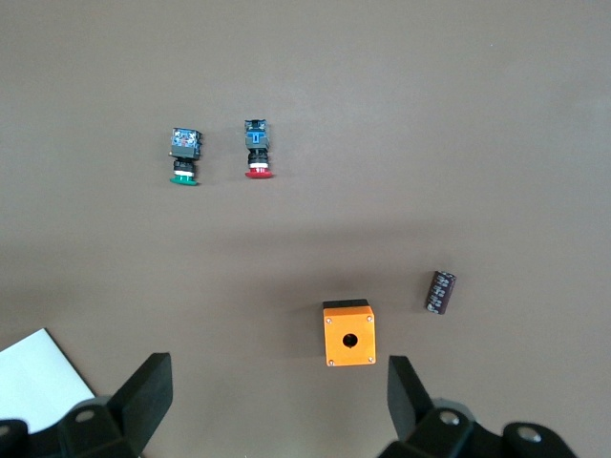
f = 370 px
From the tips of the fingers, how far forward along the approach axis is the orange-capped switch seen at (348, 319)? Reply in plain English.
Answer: 14.0 inches ahead.
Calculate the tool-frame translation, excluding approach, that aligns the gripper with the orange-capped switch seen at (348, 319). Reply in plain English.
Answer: The in-plane displacement from the gripper axis to the orange-capped switch seen at (348, 319) amounts to 2.9 inches to the right and 4.3 inches down.
